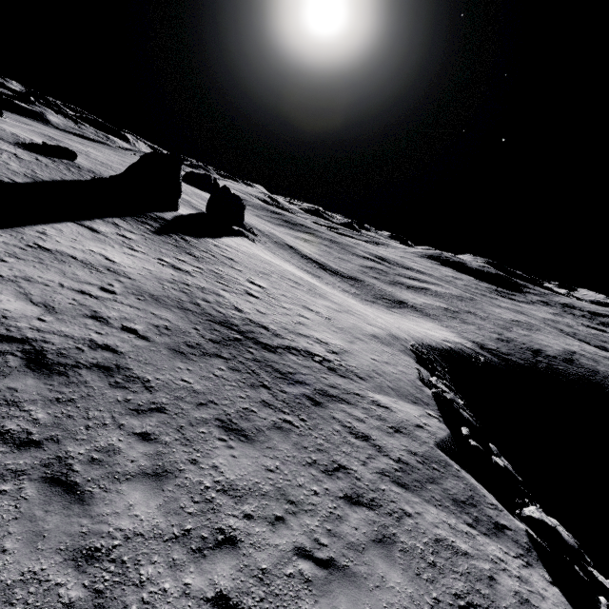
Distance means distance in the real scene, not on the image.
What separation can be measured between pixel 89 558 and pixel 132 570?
2.53ft

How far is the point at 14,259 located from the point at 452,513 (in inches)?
776

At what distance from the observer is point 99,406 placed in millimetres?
8234

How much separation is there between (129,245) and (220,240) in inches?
581

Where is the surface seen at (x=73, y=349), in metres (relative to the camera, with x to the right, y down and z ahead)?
(-7.36, 1.44, 9.72)

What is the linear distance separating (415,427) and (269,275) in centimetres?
1898

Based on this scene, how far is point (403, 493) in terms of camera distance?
957 cm

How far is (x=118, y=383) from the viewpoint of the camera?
30.2 ft

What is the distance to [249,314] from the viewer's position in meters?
17.6

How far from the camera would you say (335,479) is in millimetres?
9078

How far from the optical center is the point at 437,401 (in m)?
17.3

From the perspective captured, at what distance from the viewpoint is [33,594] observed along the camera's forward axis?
15.5ft

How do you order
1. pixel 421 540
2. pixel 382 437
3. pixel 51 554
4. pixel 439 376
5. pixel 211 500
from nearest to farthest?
pixel 51 554
pixel 211 500
pixel 421 540
pixel 382 437
pixel 439 376

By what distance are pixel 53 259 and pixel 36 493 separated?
12416 mm

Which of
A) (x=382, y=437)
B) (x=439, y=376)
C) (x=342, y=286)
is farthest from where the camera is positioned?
(x=342, y=286)

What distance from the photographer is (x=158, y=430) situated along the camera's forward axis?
830 centimetres

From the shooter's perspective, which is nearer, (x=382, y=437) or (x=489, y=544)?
(x=489, y=544)

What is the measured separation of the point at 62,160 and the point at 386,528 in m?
45.5

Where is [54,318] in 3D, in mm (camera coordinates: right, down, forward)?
(-8786, 485, 10711)

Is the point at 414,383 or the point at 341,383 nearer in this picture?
the point at 341,383

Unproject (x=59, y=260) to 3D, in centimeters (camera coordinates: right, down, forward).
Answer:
(-1181, -213, 1467)

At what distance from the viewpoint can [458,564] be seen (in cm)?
796
